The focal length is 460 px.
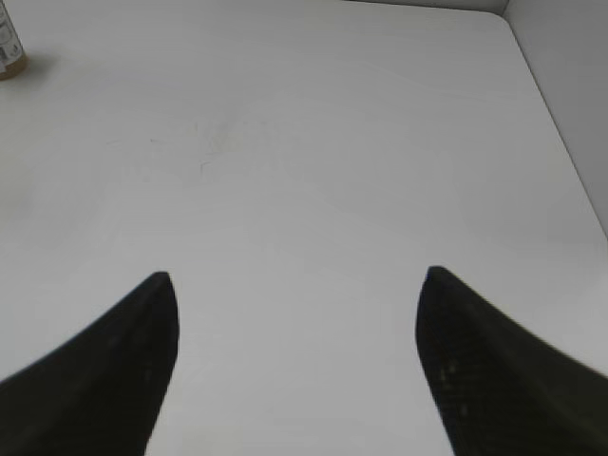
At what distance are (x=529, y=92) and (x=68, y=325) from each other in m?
0.50

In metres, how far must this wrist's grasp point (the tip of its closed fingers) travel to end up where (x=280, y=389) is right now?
0.21

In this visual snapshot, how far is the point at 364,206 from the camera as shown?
15.93 inches

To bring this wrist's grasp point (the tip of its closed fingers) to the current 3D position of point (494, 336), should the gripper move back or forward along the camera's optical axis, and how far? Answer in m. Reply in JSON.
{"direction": "back", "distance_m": 0.035}

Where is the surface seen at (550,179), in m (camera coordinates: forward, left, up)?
(0.441, -0.229, 0.030)

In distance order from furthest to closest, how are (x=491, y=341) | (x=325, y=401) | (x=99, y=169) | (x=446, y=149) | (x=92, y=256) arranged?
(x=446, y=149) → (x=99, y=169) → (x=92, y=256) → (x=325, y=401) → (x=491, y=341)

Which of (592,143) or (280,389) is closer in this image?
(280,389)

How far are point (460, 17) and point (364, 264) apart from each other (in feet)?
1.33

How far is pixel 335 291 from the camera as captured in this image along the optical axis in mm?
353

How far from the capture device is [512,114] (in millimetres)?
494

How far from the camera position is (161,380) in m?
0.11

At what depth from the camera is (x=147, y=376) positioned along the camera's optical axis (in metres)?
0.10

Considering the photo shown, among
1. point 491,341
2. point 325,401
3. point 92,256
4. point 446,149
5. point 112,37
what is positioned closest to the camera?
point 491,341

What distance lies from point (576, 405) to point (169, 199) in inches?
14.37

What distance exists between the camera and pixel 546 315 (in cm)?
35.3

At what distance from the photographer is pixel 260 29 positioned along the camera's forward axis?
1.829ft

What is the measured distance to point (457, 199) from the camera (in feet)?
1.37

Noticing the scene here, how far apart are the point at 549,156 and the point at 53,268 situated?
0.45 metres

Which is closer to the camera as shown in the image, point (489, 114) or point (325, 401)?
point (325, 401)

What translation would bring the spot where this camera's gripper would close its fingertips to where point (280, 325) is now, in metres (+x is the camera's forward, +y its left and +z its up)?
(0.213, 0.017, -0.057)

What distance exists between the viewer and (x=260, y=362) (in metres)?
0.32

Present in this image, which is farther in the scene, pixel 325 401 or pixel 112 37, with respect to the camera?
pixel 112 37

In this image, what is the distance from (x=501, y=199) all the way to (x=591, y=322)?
0.12 m

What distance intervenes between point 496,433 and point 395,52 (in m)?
0.52

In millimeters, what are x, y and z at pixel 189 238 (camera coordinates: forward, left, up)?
(373, 93, -23)

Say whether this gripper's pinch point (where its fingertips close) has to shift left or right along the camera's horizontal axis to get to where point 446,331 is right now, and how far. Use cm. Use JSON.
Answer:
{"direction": "right", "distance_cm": 3.2}

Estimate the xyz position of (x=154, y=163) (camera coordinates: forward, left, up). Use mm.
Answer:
(418, 136, 42)
